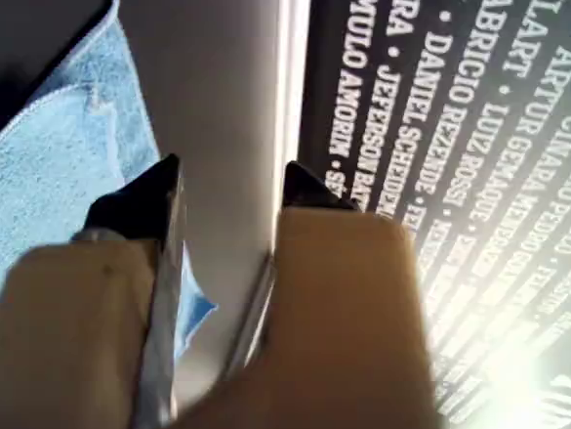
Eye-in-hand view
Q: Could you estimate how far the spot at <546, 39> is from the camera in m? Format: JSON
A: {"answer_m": 0.537}
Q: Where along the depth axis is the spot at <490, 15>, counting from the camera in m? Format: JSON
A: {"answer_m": 0.530}
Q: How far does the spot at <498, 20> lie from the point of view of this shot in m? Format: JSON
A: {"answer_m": 0.532}
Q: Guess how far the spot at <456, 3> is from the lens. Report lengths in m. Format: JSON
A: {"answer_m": 0.529}
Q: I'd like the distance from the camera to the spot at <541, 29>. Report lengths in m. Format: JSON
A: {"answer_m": 0.530}
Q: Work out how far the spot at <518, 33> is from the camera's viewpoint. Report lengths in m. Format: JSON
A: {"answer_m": 0.538}
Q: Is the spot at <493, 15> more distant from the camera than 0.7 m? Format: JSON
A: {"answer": false}
